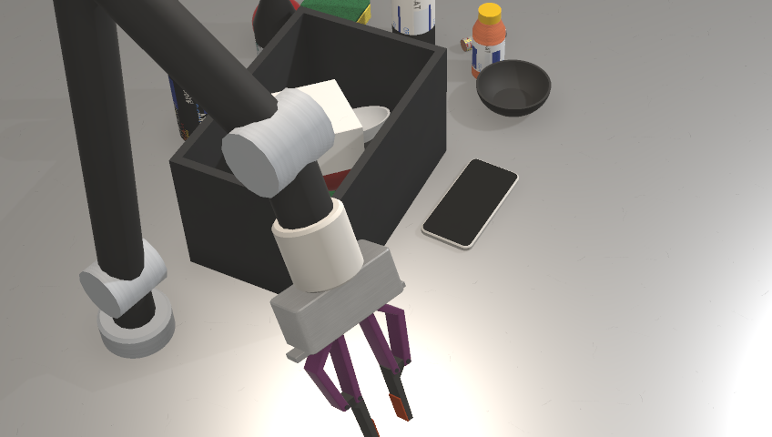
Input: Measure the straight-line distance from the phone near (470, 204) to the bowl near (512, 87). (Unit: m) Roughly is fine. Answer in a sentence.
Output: A string stretched from the phone near (470, 204) to the bowl near (512, 87) would measure 0.2 metres.
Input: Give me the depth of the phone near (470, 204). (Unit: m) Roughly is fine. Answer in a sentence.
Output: In this image, the depth of the phone near (470, 204) is roughly 1.6 metres.
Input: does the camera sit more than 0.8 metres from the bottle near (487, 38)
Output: yep
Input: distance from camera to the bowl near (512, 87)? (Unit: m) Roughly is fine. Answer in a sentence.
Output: The bowl near (512, 87) sits 1.7 metres from the camera.
